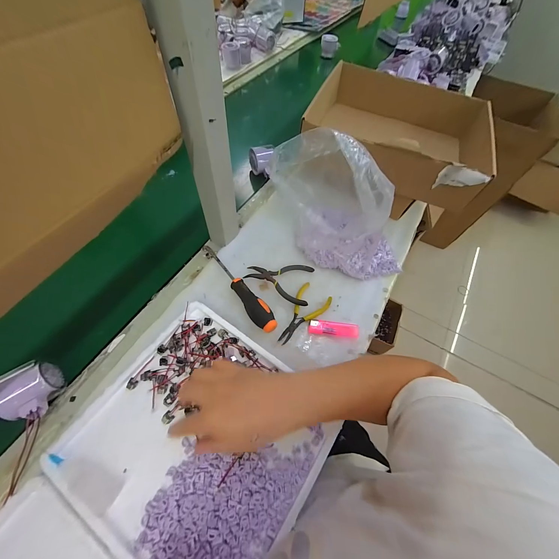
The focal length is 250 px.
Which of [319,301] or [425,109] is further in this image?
[425,109]

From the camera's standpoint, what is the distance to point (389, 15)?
119.1 cm

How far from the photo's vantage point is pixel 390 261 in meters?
0.456

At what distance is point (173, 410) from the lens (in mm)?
320

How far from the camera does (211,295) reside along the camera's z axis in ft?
1.372

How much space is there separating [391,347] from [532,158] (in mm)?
877

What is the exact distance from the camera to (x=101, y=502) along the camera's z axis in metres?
0.272

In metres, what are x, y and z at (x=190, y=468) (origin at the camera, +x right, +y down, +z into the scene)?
(-0.103, 0.220, 0.290)

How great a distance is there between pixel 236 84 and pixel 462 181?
28.66 inches

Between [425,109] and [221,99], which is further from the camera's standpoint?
[425,109]

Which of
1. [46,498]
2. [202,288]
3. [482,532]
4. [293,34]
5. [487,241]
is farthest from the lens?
[487,241]

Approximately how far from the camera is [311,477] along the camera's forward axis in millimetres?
291

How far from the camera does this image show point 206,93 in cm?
26.0

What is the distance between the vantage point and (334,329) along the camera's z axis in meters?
0.396

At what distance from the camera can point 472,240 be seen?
74.15 inches

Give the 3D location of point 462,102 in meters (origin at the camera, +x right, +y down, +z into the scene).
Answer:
(0.376, -0.365, 0.513)

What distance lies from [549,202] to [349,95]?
1700mm

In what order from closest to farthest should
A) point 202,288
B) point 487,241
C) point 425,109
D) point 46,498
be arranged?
point 46,498, point 202,288, point 425,109, point 487,241

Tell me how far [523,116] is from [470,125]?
0.991 meters

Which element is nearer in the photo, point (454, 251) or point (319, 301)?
point (319, 301)

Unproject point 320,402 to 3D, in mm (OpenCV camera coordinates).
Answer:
(46, 137, 277)

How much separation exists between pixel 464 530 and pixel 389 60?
113.3 cm

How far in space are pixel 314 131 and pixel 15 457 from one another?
1.757 feet
